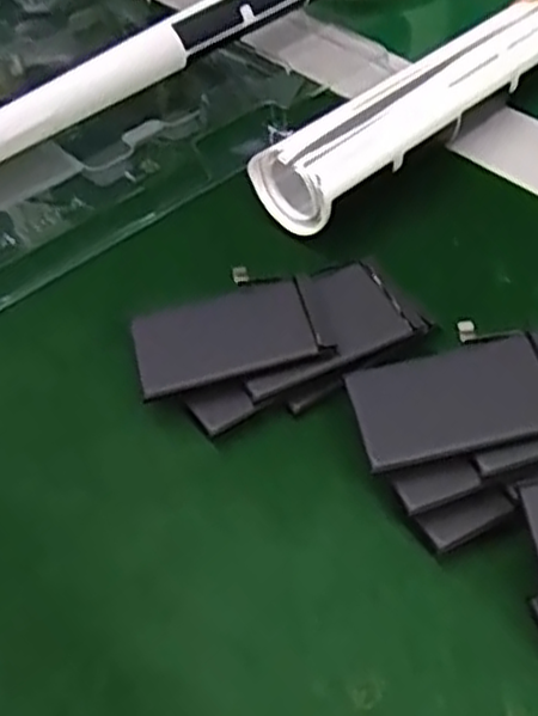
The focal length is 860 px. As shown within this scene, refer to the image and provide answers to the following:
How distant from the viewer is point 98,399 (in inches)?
10.25

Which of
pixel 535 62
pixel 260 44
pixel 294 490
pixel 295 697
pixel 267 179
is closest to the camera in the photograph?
pixel 295 697

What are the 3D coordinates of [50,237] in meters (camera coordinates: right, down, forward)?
(-0.079, -0.044, 0.319)

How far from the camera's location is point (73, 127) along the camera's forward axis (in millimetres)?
363

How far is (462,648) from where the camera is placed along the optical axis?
208mm

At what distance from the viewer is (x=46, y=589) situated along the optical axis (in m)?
0.229

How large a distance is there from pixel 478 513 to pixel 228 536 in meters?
0.068

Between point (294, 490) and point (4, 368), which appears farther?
point (4, 368)

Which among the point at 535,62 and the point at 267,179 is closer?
the point at 267,179

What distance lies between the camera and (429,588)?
219 millimetres

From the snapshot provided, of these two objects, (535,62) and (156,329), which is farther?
(535,62)

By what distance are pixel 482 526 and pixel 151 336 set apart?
0.114m

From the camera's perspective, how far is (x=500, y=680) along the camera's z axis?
202mm

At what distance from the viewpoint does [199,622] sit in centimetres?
22.2

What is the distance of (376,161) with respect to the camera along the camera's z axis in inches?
11.96

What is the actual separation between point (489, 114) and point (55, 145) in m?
0.178

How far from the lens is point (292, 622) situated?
0.709ft

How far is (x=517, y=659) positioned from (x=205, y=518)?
0.296ft

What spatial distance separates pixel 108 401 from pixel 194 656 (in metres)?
0.081

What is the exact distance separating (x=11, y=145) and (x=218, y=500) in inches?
7.03

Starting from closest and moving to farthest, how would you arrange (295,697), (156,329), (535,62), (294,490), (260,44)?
1. (295,697)
2. (294,490)
3. (156,329)
4. (535,62)
5. (260,44)

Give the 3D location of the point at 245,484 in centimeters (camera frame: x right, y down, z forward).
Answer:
(-0.6, 3.6, 24.6)

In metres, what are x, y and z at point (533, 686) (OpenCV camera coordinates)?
(0.063, 0.078, 0.200)
